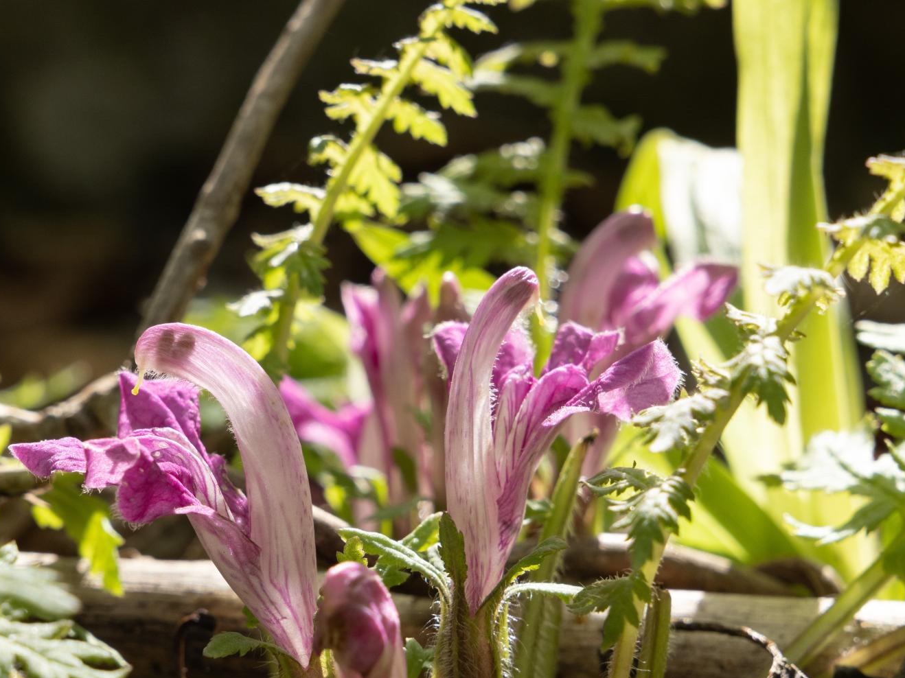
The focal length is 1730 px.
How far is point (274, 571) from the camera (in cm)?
17.6
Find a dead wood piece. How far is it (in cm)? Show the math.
Position in the image: (575, 646)
Opposite edges: (20, 561), (899, 624)
Apparent size = sqrt((899 - 20)^2 + (624 - 561)^2) = 881 px
Real size: about 11.3 cm
Distance from the camera = focal length * real size / apparent size = 1730 * 11.3 / 881 = 22.2 cm
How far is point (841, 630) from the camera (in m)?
0.212
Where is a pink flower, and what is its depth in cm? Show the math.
Position in the image: (524, 411)
Opposite edges: (467, 602), (574, 324)
Apparent size = sqrt((574 - 467)^2 + (602 - 324)^2) = 298 px
Real size: about 3.0 cm
Distance from the camera = focal length * real size / apparent size = 1730 * 3.0 / 298 = 17.4 cm
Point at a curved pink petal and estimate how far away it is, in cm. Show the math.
Position in the image: (478, 430)
Opposite edges: (470, 604), (498, 278)
Apparent size = sqrt((498 - 470)^2 + (604 - 278)^2) = 327 px
Real size: about 3.3 cm
Distance from the camera = focal length * real size / apparent size = 1730 * 3.3 / 327 = 17.5 cm
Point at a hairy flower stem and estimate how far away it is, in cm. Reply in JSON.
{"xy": [543, 616], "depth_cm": 20.0}
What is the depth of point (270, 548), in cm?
17.6
